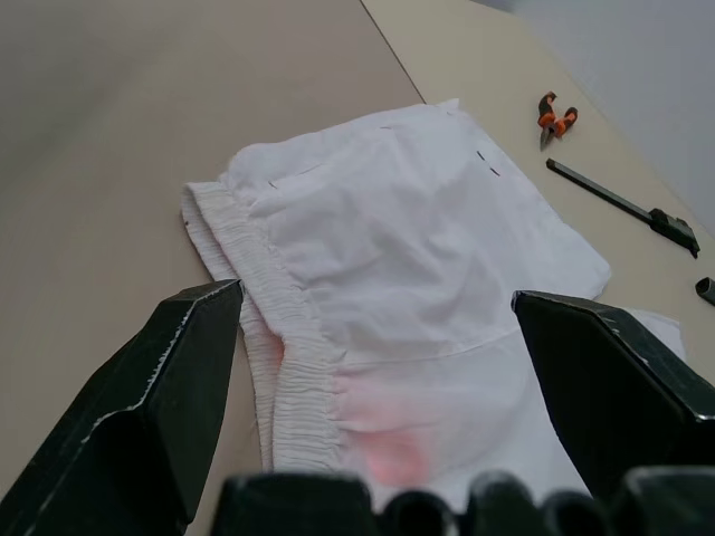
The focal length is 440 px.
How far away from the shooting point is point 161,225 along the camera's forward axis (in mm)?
251

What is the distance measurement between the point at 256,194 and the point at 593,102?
0.671m

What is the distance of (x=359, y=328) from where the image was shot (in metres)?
0.257

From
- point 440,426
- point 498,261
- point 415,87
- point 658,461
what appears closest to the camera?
point 658,461

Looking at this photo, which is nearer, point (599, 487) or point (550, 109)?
point (599, 487)

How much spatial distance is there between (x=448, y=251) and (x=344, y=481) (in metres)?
0.294

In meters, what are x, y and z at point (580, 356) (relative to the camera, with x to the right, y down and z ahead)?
(0.039, 0.016, 0.076)

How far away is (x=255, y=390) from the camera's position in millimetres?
214

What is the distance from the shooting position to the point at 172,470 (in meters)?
0.061

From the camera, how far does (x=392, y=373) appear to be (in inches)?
9.72

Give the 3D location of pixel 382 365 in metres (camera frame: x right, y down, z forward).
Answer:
(0.017, 0.057, 0.248)

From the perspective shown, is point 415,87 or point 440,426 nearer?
point 440,426

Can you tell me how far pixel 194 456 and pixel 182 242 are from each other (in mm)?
201

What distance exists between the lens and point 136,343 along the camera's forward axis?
6.6cm

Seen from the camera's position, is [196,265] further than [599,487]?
Yes

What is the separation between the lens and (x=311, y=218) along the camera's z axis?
294 millimetres

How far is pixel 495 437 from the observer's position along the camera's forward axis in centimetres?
24.7

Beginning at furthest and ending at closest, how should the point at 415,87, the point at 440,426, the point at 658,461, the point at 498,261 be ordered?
the point at 415,87
the point at 498,261
the point at 440,426
the point at 658,461

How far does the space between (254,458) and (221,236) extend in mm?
126

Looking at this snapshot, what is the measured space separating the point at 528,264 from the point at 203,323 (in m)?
0.343

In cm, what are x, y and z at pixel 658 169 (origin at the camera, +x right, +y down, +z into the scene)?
(44.6, -13.8, 64.2)

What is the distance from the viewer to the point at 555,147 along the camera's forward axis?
0.557 meters

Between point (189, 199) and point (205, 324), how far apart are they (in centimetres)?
21.3
